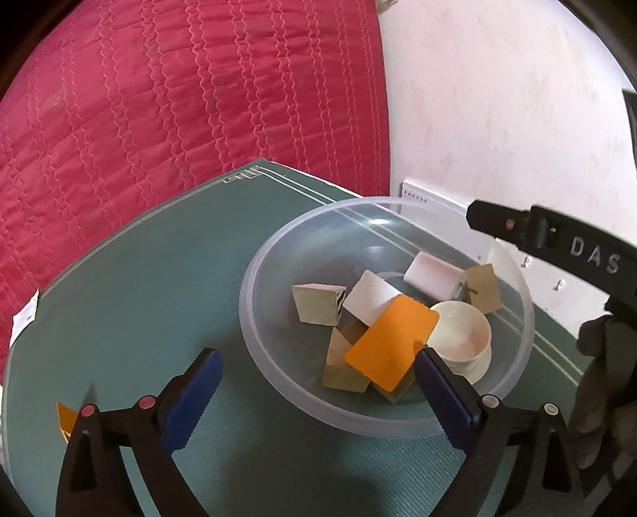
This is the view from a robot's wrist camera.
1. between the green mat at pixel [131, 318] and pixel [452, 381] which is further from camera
green mat at pixel [131, 318]
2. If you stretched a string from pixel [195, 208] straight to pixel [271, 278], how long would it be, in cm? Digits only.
27.2
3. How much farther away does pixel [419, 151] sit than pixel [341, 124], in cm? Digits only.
10.1
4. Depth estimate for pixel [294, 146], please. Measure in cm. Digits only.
59.8
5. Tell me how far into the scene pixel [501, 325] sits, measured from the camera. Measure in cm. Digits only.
15.0
